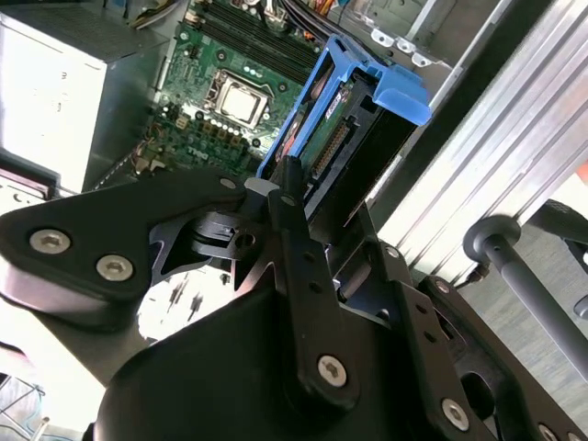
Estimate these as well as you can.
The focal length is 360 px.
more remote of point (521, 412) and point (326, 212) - Point (326, 212).
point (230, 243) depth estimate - 0.109 meters.
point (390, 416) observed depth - 0.069 meters.
